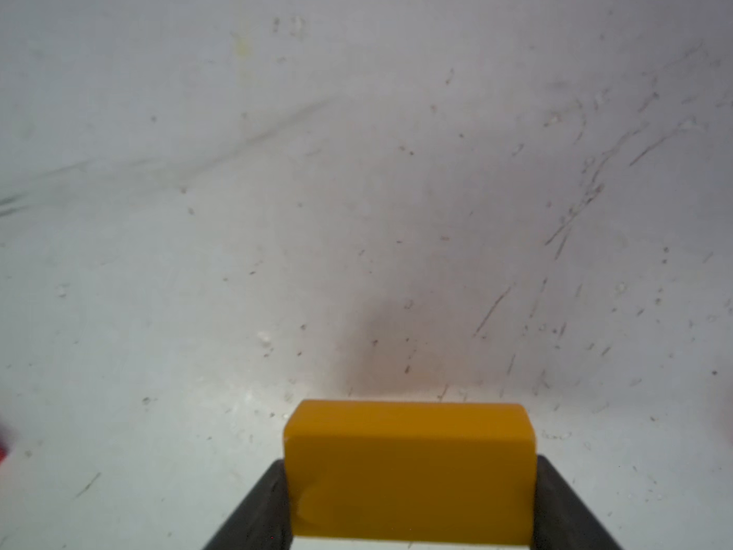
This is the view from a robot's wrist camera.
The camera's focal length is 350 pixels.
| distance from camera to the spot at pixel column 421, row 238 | 0.12 m |
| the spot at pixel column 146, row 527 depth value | 0.14 m |
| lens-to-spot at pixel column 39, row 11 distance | 0.12 m |
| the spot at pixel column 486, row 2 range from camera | 0.10 m |
